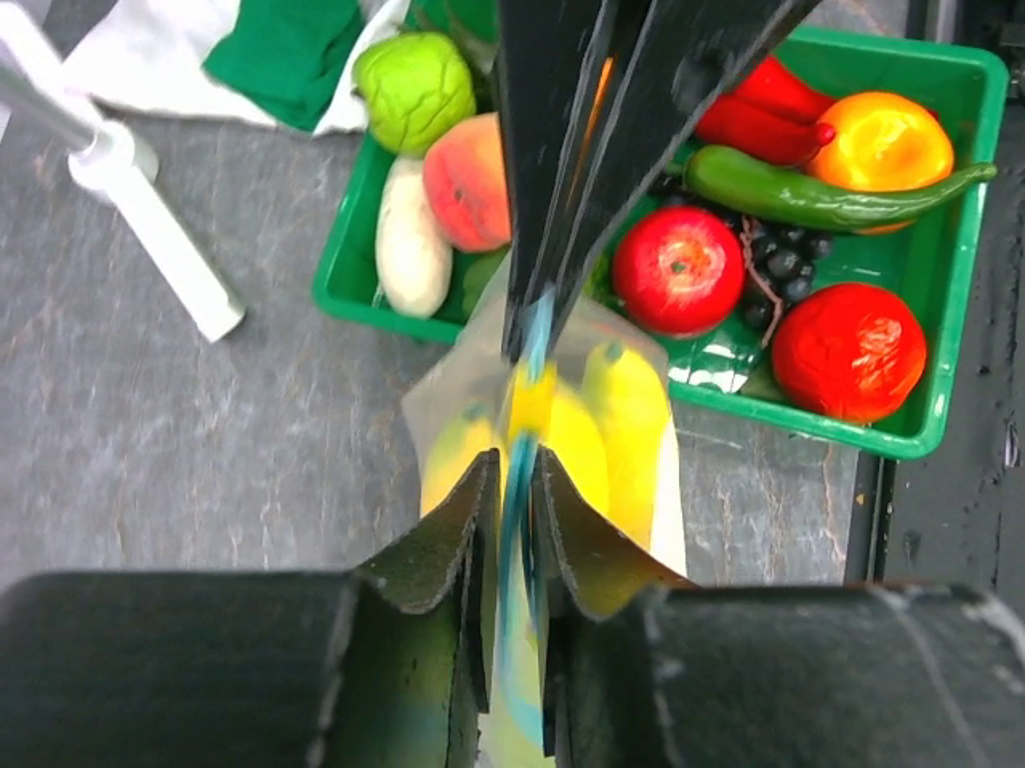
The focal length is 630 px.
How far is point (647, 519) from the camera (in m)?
0.234
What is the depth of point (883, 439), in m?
0.330
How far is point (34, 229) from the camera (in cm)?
50.7
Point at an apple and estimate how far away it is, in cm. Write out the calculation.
Location: (678, 264)
Edge pixels: (612, 271), (743, 271)
Apparent size = 743 - 612 = 131 px
Actual size: about 7.5 cm
Depth = focal length * actual size / apparent size = 630 * 7.5 / 131 = 36.1 cm
